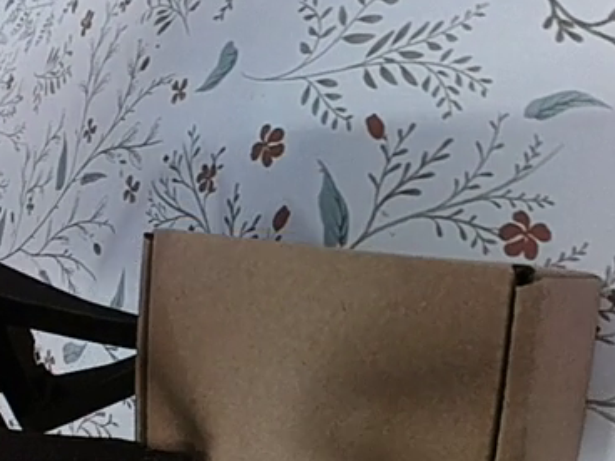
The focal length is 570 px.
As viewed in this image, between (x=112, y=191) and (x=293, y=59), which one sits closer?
(x=293, y=59)

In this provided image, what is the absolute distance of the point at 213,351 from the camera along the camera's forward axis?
5.47 inches

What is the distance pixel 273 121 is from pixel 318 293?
0.371ft

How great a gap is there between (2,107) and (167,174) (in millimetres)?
256

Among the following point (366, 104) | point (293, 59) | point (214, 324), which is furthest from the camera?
point (293, 59)

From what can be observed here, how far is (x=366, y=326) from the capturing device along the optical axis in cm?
11.0

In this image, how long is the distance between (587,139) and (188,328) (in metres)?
0.119

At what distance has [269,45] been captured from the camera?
0.221m

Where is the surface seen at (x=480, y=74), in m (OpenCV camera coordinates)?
(0.052, -0.048, 0.163)

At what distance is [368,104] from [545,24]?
2.55 inches

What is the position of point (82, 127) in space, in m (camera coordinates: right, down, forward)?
(-0.133, -0.059, 0.315)

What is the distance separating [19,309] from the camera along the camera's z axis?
166 mm

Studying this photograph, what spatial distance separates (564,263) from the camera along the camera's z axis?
143mm

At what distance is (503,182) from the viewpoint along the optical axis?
0.156 metres

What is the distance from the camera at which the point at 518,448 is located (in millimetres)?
92

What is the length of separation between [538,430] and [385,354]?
34mm

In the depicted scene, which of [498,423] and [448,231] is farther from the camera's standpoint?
[448,231]

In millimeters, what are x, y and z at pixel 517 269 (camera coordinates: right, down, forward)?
(36, 7, 93)

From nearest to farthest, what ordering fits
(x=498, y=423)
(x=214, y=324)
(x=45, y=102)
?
1. (x=498, y=423)
2. (x=214, y=324)
3. (x=45, y=102)

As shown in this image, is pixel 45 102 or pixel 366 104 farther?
pixel 45 102

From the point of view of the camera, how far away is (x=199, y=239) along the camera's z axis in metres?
0.145

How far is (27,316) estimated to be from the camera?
0.550 feet

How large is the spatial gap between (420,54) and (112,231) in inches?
7.14
